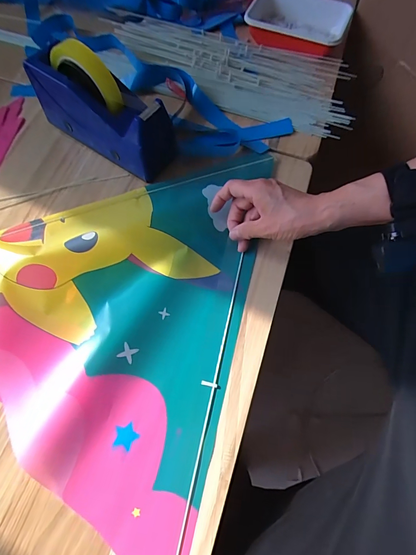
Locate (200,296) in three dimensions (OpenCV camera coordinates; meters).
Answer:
(-0.010, 0.024, 0.405)

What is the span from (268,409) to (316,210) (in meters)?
0.63

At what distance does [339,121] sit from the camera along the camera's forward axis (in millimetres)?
525

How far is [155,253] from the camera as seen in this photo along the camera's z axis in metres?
0.41

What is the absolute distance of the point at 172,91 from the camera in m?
0.54

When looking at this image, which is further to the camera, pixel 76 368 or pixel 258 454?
pixel 258 454

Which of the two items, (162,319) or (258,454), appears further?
(258,454)

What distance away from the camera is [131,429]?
34.7 centimetres

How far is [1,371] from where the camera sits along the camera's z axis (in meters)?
0.35

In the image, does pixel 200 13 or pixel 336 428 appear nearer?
pixel 200 13

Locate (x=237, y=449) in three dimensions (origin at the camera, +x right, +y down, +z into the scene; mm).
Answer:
(31, 179, 344)

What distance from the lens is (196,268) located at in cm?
41.4

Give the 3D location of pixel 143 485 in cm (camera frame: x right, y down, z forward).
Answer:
(-6.3, 20.5, 32.7)

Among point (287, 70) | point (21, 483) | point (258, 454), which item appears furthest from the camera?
point (258, 454)

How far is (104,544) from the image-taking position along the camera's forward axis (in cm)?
30.8

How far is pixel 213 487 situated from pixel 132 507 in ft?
0.26

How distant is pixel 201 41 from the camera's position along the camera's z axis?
0.59 m

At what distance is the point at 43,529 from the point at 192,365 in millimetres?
205

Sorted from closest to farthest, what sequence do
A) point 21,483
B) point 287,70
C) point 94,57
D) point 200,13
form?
point 21,483, point 94,57, point 287,70, point 200,13

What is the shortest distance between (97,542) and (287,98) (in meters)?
0.63

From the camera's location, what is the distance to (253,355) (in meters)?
0.38

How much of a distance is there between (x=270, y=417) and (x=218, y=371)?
0.53 metres

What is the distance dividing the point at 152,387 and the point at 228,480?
0.12m
